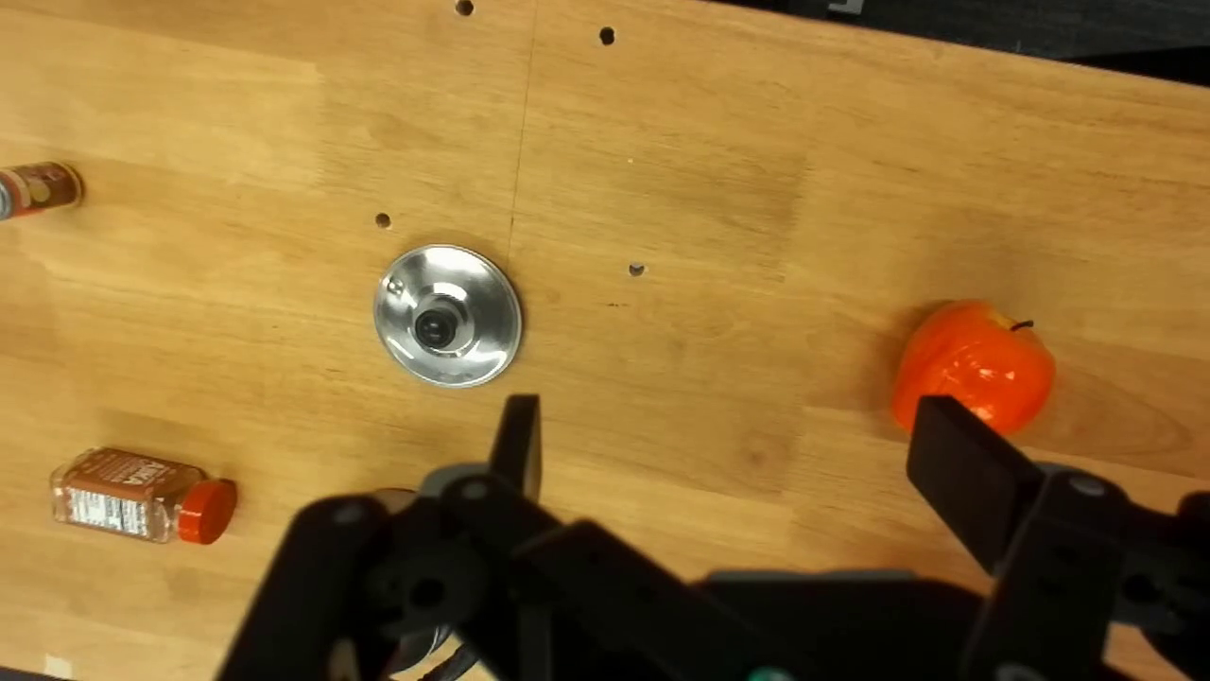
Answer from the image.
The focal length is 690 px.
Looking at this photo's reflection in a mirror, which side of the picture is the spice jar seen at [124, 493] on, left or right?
right

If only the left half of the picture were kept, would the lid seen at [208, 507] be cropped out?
no

